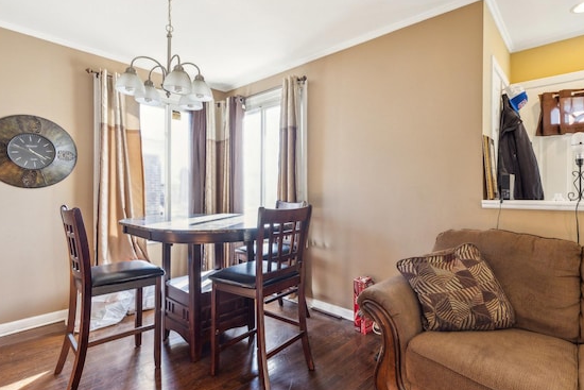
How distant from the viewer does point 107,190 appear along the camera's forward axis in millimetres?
3073

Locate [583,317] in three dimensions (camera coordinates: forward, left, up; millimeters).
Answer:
(1483, -1465, -613)

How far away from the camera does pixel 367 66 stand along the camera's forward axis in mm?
2712

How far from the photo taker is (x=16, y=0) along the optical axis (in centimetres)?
235

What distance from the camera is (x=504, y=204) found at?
6.51ft

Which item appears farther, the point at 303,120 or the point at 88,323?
the point at 303,120

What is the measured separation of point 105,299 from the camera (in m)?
2.92

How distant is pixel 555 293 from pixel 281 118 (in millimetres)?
2609

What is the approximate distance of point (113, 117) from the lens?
3.12 m

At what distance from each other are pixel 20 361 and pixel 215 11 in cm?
285

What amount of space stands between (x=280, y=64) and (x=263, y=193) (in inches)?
58.3

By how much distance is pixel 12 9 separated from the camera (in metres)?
2.46

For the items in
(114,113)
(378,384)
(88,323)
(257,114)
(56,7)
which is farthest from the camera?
(257,114)

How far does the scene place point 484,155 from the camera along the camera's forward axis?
6.87 feet

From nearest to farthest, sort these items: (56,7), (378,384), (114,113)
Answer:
(378,384)
(56,7)
(114,113)

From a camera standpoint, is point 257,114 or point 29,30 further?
point 257,114

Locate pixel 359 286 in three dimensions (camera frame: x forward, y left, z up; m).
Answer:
(2.58, -0.57, -0.77)

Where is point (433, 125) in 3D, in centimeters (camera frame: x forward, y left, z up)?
(231, -108, 52)

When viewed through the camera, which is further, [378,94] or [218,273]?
[378,94]

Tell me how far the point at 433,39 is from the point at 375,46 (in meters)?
0.51

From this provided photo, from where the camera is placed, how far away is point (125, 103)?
3.22 m

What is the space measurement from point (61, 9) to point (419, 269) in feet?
10.2

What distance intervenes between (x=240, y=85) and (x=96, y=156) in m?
1.84
